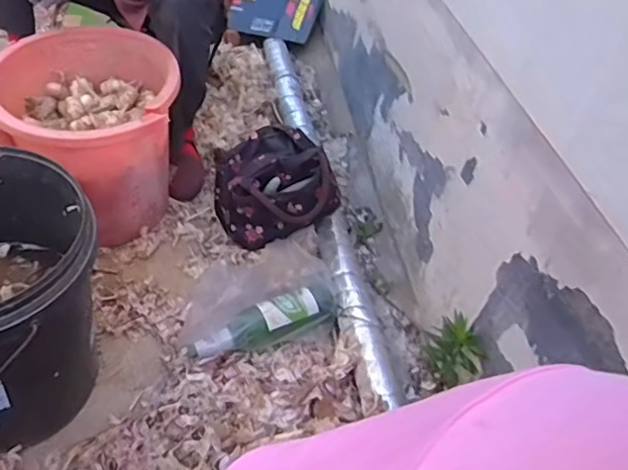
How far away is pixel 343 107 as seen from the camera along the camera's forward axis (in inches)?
62.85

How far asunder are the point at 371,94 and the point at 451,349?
27.07 inches

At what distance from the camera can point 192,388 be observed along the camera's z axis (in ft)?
2.927

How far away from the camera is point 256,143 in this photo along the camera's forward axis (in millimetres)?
1118

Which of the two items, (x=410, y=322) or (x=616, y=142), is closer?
(x=616, y=142)

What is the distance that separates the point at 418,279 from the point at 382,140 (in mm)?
352

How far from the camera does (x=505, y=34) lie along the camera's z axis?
874 mm

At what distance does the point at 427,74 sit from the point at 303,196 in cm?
33.1

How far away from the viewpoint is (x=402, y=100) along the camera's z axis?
1218mm

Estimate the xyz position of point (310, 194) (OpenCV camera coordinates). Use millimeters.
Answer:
(-11, -80, 1095)

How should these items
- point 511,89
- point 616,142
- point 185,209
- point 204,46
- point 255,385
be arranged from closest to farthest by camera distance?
point 616,142
point 511,89
point 255,385
point 204,46
point 185,209

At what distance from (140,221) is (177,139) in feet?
0.720

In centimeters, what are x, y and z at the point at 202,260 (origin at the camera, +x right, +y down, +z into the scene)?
(-22.6, 5.0, 112.1)

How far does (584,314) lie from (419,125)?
0.531 meters

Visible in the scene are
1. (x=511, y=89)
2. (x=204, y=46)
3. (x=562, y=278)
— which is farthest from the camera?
(x=204, y=46)

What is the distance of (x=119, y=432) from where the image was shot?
842 mm

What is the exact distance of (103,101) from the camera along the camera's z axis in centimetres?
111.0

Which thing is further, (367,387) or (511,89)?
(367,387)

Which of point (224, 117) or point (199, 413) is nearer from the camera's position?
point (199, 413)

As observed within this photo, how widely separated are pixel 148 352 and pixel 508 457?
87.3cm

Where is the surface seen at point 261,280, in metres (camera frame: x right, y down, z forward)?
(-0.102, 0.084, 1.075)

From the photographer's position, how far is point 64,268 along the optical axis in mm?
644

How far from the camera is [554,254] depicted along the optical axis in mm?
761
